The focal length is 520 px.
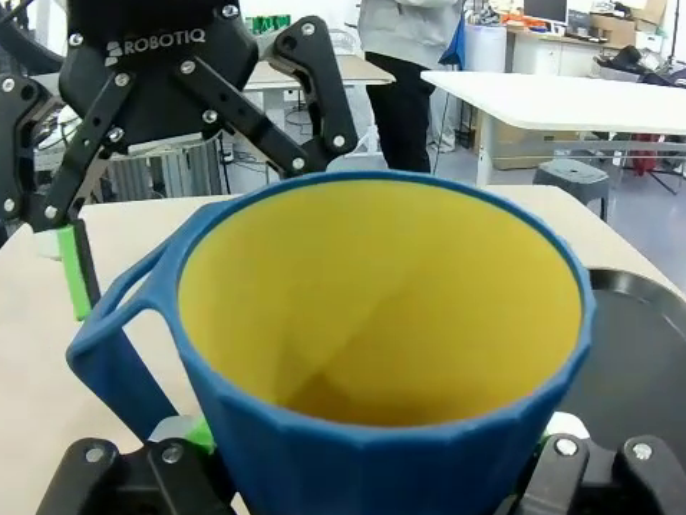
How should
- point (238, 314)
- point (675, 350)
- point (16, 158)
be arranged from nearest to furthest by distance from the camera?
point (238, 314), point (16, 158), point (675, 350)

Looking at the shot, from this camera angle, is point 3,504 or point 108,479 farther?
point 3,504

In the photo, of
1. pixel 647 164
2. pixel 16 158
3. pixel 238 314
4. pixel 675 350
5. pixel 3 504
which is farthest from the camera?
pixel 647 164

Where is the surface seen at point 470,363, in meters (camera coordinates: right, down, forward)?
(0.032, 0.027, 0.128)

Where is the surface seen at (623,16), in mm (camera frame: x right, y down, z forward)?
(2063, -1795, 3161)

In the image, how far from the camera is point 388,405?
15.4 cm

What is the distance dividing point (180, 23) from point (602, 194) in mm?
2162

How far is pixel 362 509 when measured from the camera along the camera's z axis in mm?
76

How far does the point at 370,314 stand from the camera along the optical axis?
5.50 inches

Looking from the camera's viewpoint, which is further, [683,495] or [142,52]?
[142,52]

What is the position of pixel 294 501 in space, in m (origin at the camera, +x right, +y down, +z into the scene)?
(-0.008, 0.041, 0.080)

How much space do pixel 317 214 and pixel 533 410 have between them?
0.071 metres

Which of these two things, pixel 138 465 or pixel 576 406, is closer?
pixel 138 465

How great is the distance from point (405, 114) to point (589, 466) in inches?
63.43

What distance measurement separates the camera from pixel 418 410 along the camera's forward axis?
14.9 cm

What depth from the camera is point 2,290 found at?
0.367m

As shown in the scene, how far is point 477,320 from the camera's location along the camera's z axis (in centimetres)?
12.4

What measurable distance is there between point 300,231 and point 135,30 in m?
0.116

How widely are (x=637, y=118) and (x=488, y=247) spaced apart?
1.060 metres

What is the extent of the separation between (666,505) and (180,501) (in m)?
0.088

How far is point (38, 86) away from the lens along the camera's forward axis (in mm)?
172

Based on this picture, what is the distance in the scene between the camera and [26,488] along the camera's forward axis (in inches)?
8.21

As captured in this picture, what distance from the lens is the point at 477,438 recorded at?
0.223 ft
